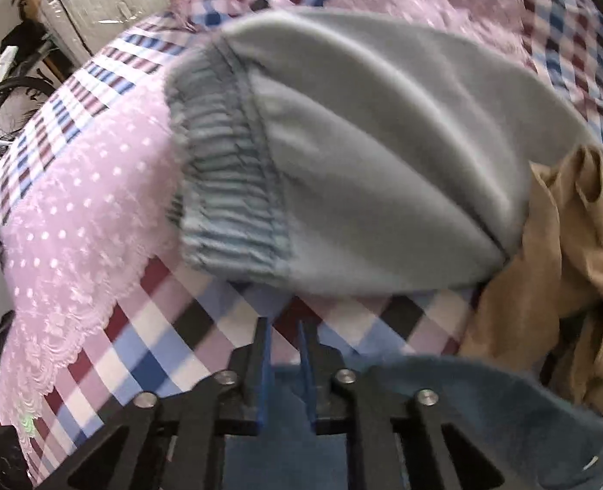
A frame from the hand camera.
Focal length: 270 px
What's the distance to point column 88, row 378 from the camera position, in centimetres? roughly 12.2 centimetres
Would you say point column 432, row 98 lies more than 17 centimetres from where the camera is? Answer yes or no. no
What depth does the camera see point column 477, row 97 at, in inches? roughly 4.4 inches
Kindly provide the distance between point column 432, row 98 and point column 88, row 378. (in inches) roughly 10.6 inches
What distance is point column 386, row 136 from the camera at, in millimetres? roughly 114 millimetres
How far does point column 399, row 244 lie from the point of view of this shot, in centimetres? roughly 12.8 centimetres
